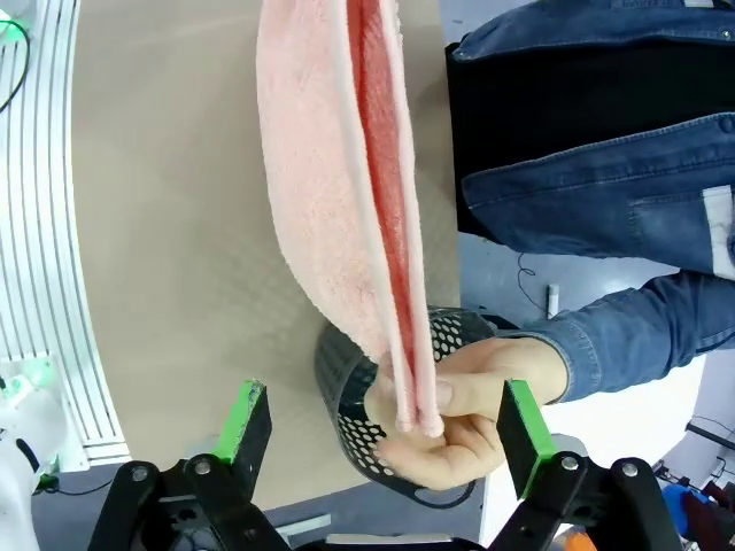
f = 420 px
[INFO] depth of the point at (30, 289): 56 cm
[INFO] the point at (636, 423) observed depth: 112 cm
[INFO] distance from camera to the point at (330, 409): 50 cm
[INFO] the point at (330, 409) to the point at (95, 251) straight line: 39 cm
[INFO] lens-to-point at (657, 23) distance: 30 cm
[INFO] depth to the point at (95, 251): 49 cm
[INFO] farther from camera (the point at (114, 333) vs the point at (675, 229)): The point at (114, 333)
